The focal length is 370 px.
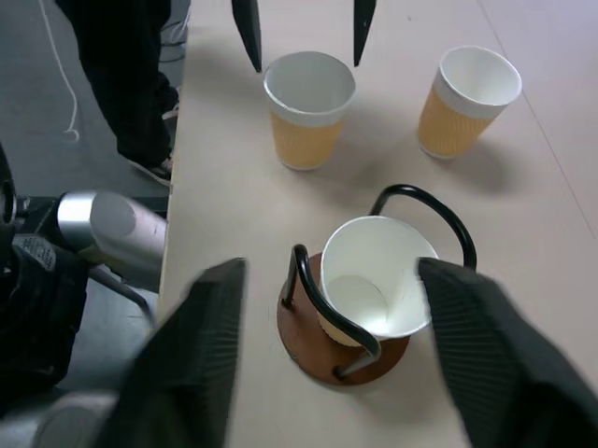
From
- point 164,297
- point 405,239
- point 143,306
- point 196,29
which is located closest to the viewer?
point 405,239

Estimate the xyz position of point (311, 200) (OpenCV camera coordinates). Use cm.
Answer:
(1.6, -2.3, 34.0)

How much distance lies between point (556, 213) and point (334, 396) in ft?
0.909

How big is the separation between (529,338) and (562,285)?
31.5cm

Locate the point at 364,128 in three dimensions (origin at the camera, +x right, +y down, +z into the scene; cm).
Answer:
(7.4, -10.1, 38.2)

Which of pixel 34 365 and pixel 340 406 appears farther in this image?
pixel 34 365

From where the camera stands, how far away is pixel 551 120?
0.408 meters

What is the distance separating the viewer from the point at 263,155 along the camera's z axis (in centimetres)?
35.8

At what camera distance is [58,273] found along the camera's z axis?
383 millimetres

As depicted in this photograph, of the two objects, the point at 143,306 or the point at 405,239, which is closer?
the point at 405,239

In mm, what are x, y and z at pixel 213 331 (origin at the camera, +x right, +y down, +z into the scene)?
(-15, 20, 68)

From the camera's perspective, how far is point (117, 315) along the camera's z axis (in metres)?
1.006

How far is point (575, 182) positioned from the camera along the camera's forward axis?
370 mm

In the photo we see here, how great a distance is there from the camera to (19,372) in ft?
1.151

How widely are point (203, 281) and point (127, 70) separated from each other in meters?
0.973

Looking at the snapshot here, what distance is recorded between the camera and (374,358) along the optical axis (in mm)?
177

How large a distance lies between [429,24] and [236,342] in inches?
20.41

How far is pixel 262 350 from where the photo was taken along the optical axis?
0.273 meters

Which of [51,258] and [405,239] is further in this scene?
[51,258]

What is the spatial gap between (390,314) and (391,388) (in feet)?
0.175

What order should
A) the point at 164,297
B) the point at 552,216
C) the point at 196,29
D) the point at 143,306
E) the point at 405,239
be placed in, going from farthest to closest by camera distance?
the point at 143,306 → the point at 196,29 → the point at 552,216 → the point at 164,297 → the point at 405,239

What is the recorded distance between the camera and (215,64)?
16.11 inches

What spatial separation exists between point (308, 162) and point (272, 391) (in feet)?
0.642
